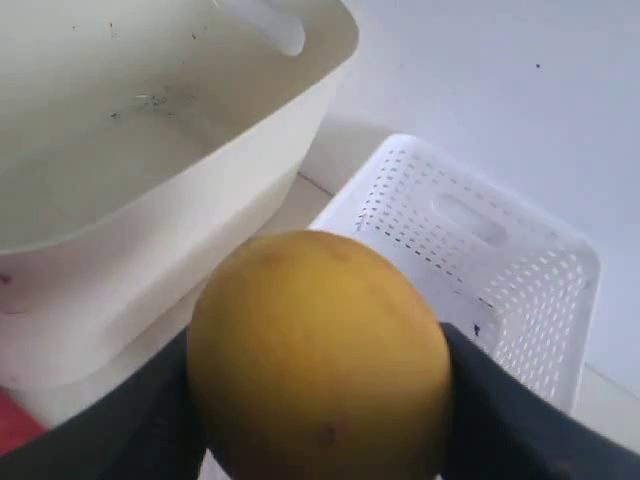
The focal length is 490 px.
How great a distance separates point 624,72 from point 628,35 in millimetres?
17

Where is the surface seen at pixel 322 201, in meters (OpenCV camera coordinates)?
(0.003, -0.014, 0.373)

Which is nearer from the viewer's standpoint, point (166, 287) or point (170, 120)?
point (166, 287)

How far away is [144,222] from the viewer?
17.4cm

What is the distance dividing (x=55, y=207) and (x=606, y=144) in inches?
12.54

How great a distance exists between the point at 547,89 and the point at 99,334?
0.25 m

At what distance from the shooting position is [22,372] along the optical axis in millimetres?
217

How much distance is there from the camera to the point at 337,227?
0.981 ft

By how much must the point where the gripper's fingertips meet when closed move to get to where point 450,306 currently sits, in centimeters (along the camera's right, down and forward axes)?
(9.0, 2.6, 22.3)

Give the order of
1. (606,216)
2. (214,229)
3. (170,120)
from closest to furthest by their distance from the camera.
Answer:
1. (214,229)
2. (606,216)
3. (170,120)

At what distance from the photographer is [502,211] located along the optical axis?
30.6 centimetres

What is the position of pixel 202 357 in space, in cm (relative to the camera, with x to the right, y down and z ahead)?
(-2.1, 2.5, 8.9)

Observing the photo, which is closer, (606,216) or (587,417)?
(606,216)

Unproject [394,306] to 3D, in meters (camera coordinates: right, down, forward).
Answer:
(0.014, 0.016, 0.091)

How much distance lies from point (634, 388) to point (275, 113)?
313mm

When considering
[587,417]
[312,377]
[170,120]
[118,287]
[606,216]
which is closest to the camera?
[312,377]

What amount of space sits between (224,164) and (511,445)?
0.15 m

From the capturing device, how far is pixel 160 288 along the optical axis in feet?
0.79

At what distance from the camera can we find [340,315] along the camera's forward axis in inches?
3.34

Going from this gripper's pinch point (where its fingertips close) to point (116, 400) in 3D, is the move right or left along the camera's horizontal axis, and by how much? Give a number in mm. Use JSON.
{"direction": "left", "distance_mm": 34}

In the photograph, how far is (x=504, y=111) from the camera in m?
0.28

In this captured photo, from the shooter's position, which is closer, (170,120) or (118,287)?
(118,287)

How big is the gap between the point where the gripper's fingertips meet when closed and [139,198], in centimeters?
8.2

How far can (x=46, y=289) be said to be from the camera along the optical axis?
16.0 cm

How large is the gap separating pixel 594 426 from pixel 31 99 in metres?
0.41

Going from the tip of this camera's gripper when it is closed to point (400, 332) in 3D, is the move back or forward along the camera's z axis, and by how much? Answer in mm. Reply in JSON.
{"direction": "back", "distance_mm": 32}

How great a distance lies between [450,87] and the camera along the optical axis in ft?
0.93
